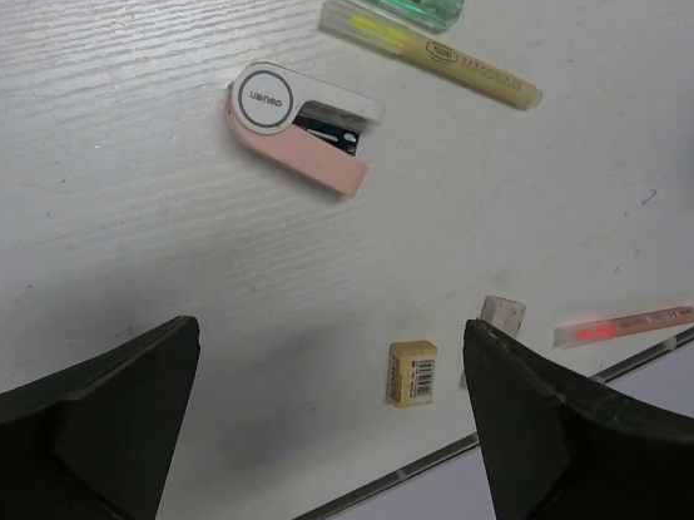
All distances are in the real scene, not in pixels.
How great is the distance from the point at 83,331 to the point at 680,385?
1.273 feet

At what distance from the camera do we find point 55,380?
94 mm

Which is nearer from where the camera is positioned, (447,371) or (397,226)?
(397,226)

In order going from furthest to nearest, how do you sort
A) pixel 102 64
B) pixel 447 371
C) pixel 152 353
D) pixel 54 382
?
1. pixel 447 371
2. pixel 102 64
3. pixel 152 353
4. pixel 54 382

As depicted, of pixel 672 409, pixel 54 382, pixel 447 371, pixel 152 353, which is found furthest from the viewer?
pixel 672 409

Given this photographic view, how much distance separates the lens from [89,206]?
0.650 feet

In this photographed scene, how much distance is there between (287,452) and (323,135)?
6.34 inches

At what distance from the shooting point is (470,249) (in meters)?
0.266

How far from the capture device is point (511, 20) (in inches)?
9.71

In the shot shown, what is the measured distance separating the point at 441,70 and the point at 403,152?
0.041 m

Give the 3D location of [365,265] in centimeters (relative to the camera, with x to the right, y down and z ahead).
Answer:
(0.9, 0.3, 24.6)

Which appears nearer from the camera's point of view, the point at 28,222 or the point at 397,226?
the point at 28,222

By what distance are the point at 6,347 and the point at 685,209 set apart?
386mm

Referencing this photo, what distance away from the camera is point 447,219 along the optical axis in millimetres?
257

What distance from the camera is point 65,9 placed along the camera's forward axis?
18.2 centimetres

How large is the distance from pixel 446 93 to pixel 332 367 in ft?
0.486

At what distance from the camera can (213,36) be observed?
0.661 feet

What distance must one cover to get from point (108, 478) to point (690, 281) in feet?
1.227

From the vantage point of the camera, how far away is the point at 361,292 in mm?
249

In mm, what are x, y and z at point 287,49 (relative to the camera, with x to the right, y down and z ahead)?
(-25, -90, 212)

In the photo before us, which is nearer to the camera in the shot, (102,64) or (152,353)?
(152,353)

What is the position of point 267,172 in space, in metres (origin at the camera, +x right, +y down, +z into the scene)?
(-0.035, -0.039, 0.220)

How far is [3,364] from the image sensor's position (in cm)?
19.8
